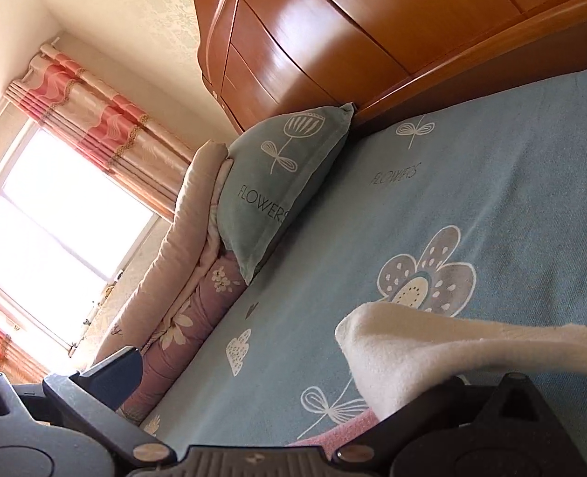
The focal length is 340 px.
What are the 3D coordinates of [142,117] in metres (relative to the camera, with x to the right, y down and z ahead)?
(-1.025, -0.875, 2.173)

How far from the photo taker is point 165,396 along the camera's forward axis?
0.808 metres

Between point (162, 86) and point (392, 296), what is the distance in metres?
2.387

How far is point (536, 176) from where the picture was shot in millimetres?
240

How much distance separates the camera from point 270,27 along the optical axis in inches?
27.07

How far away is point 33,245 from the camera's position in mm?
2208

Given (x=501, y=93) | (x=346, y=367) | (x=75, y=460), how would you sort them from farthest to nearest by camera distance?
(x=501, y=93), (x=346, y=367), (x=75, y=460)

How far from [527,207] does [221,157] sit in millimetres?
752

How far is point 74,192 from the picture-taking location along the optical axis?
2272mm

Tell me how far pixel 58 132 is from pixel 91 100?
0.333 meters

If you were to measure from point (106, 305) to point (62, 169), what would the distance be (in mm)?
1131

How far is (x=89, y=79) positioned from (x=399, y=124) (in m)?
2.406

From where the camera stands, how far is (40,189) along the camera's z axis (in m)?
2.191

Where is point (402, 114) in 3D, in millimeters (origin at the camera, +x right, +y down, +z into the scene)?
(207, -233, 604)

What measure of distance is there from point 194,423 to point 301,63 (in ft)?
2.483

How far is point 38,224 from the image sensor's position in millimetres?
2208

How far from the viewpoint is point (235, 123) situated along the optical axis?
1.539 metres

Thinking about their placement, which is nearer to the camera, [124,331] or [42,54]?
[124,331]

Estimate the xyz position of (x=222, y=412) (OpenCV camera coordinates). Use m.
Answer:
(-0.103, 0.259, 0.465)

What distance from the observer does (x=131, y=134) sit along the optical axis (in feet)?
7.135

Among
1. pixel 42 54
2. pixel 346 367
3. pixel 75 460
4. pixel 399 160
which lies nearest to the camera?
pixel 75 460

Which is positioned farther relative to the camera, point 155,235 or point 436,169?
point 155,235
